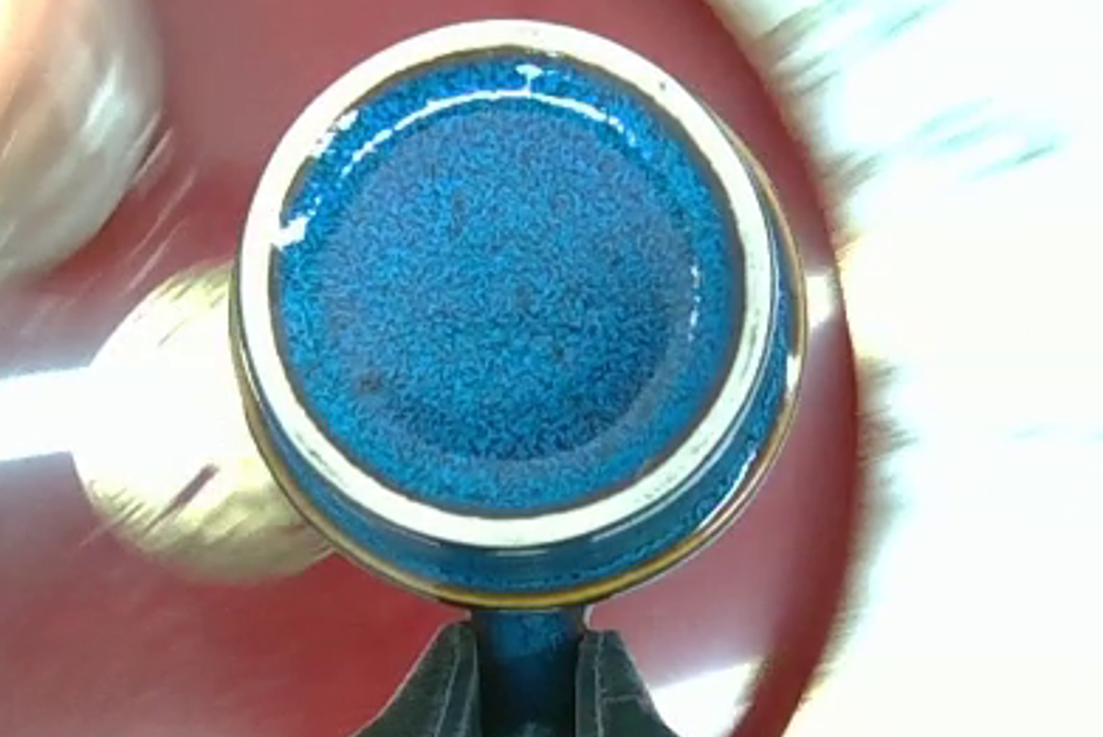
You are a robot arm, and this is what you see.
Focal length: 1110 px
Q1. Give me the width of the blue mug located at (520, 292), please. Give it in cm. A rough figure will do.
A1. 5

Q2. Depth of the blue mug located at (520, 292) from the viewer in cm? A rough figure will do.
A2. 10

